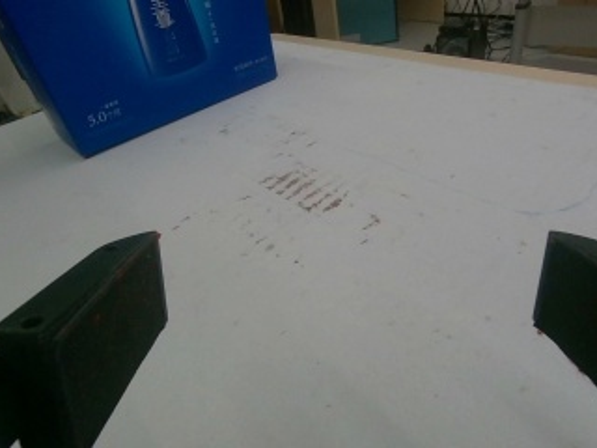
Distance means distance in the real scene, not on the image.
Prompt: How long would a straight line from the spot at pixel (359,103) to the spot at pixel (234,161) be? A rough figure will do. Say it as you would aloud.
Response: sixteen centimetres

Prompt: How long would a straight line from the spot at pixel (198,335) to the spot at pixel (222,411) be? A rough figure will do. Say it as you would aloud.
Response: five centimetres

Prompt: How long would a straight line from the spot at pixel (398,208) to the spot at pixel (506,27) be? A rough figure will do. Say it as you would aloud.
Response: two hundred forty-five centimetres

Prompt: the spot at pixel (222,411) or the spot at pixel (234,161) nearer to camera
Response: the spot at pixel (222,411)

Prompt: The spot at pixel (506,27) or the spot at pixel (437,286), farther from camera?
Response: the spot at pixel (506,27)

